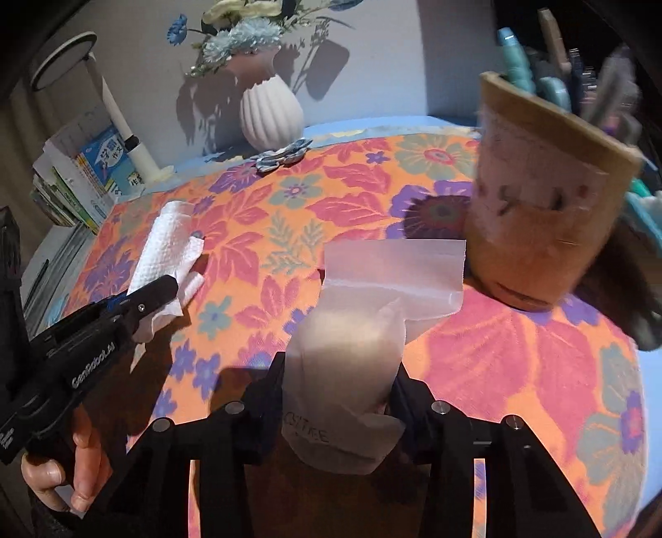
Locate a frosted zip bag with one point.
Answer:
(372, 290)

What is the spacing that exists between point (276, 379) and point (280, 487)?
0.228 feet

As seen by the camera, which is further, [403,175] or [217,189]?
[217,189]

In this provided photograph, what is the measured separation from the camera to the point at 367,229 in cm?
19.4

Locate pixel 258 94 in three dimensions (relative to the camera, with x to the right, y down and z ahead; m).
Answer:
(-0.103, -0.269, 0.260)

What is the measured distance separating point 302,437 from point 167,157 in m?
0.685

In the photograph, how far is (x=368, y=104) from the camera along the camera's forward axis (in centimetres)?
35.9

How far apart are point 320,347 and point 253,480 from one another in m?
0.091

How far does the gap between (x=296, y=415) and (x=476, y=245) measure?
5.40 inches

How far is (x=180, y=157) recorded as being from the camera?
478mm

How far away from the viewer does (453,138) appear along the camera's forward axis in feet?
0.836

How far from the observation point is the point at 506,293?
0.426ft

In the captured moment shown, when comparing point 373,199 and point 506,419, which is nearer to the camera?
point 506,419

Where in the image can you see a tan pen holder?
[538,207]

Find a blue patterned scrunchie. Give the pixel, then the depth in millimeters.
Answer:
(286, 153), 288 millimeters

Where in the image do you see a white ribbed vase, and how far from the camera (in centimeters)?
(271, 116), 28.2 centimeters

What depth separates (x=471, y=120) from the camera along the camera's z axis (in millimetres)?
323

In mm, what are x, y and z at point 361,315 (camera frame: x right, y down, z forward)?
(12, 10, 109)

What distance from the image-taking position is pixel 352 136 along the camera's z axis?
12.24 inches

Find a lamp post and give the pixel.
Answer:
(124, 124)

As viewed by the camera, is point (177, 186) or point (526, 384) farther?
point (177, 186)

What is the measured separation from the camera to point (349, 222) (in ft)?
0.668
